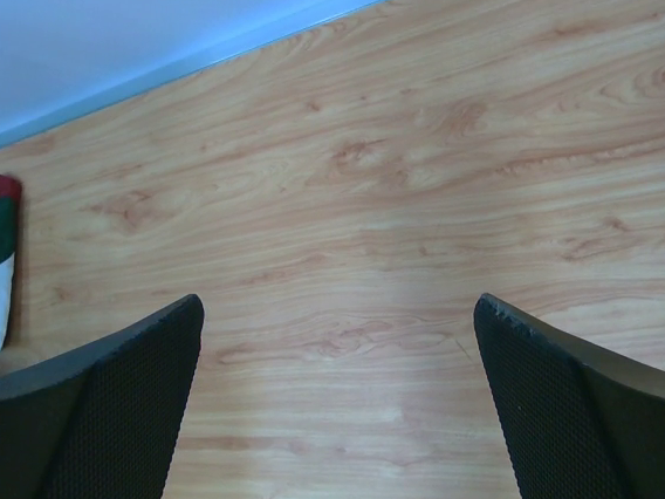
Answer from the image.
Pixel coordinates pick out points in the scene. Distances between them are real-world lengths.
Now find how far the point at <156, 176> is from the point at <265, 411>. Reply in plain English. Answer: Measured in 3D, the distance from the point at <265, 411> to the point at <156, 176> is 31.6cm.
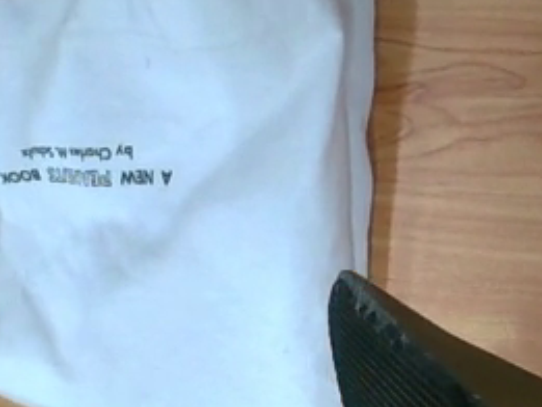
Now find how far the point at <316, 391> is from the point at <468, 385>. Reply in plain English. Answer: Measured in 3D, the distance from the point at <468, 385> to the point at <316, 391> is 19.5cm.
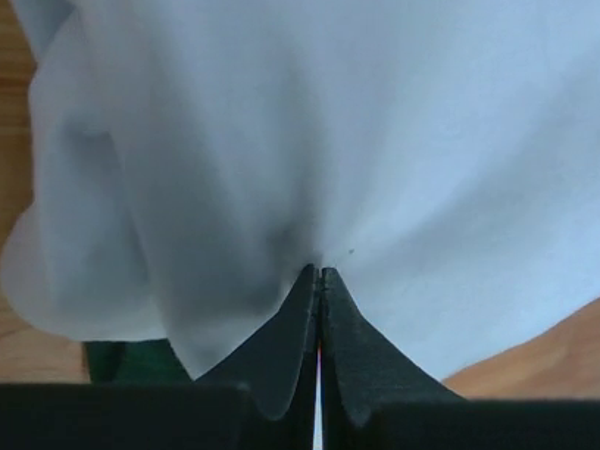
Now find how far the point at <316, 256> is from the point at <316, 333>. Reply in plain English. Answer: Measured in 3D, the distance from the point at <316, 333> to the point at <316, 256> is 4.7cm.
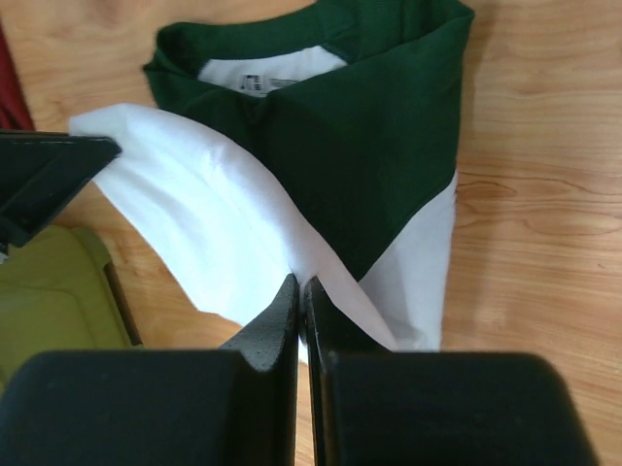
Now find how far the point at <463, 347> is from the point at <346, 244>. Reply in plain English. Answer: Measured in 3D, the distance from the point at <346, 244> to the point at <463, 347> is 11.0cm.
